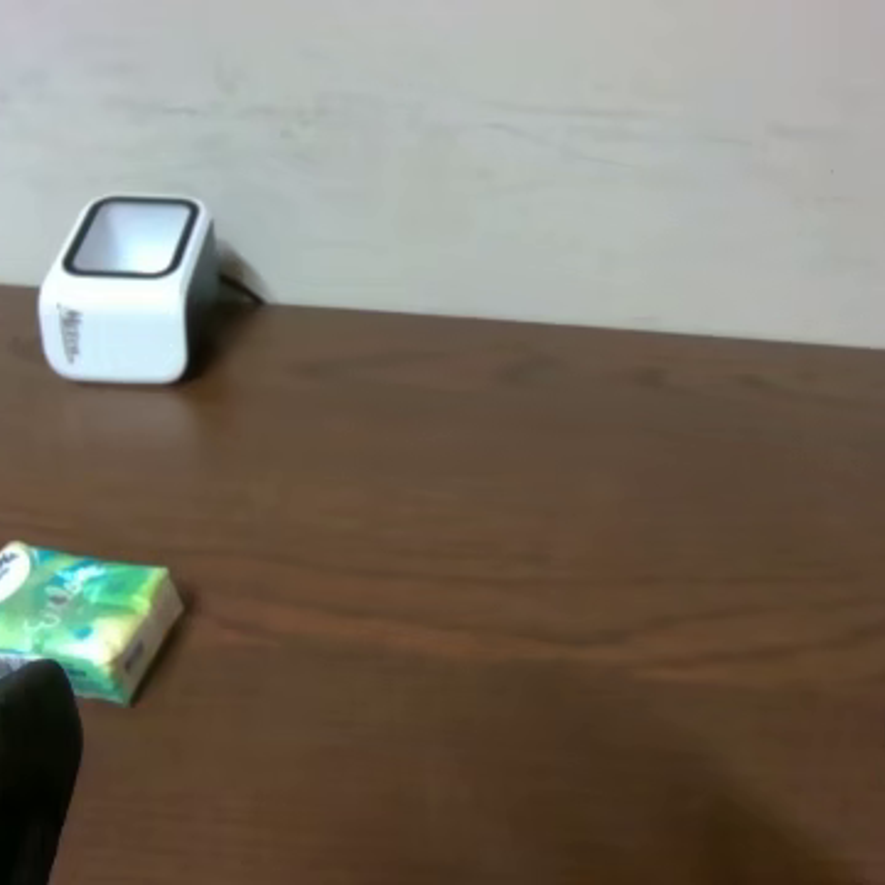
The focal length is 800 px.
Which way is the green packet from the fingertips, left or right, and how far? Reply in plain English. The lateral offset of the green packet from the gripper fingertips is 14.3 cm left.
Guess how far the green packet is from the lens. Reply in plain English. In camera coordinates, the green packet has a depth of 28.6 cm.
